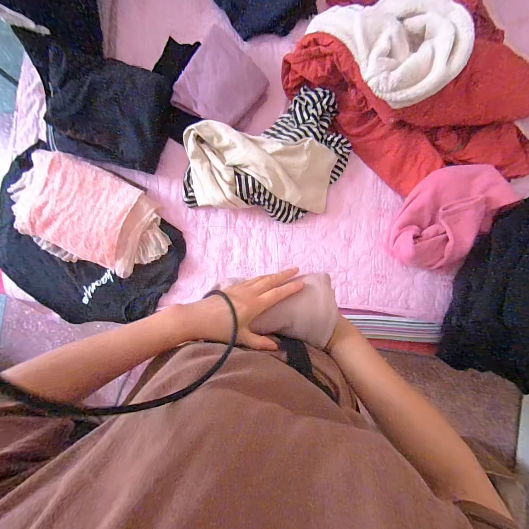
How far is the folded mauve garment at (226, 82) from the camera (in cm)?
75.3
